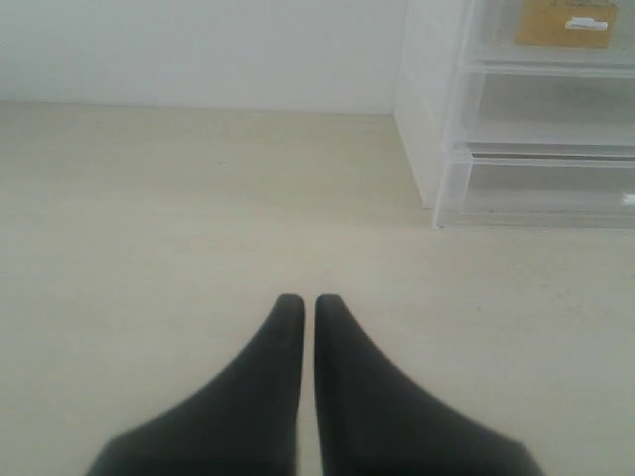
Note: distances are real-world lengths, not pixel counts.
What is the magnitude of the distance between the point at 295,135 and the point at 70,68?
0.31 meters

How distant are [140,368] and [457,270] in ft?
0.84

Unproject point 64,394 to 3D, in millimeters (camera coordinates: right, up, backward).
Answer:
(-156, -111, -307)

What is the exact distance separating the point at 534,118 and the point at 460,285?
0.16 meters

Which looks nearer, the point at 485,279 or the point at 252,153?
the point at 485,279

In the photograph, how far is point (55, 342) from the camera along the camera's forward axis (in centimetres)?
34.0

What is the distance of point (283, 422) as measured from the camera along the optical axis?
2.39 inches

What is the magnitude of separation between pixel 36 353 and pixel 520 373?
324 millimetres

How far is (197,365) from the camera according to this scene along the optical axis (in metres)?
0.33

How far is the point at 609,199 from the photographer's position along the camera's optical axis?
46.1 centimetres

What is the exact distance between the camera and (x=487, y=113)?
1.389 feet

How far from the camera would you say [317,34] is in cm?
61.9

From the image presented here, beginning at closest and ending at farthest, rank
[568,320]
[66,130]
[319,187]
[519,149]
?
1. [568,320]
2. [519,149]
3. [319,187]
4. [66,130]

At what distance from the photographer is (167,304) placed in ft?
1.22

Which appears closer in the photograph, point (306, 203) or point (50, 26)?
point (306, 203)

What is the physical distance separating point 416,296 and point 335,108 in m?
0.37

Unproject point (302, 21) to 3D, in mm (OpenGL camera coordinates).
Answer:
(-17, 242, -609)

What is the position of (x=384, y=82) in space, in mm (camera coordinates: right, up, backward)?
(92, 179, -657)

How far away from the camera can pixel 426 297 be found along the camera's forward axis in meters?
0.39

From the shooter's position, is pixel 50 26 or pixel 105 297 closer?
pixel 105 297

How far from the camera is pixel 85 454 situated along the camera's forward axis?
0.903 ft

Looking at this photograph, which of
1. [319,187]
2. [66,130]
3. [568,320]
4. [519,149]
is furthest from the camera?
[66,130]

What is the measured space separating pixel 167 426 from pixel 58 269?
0.39m
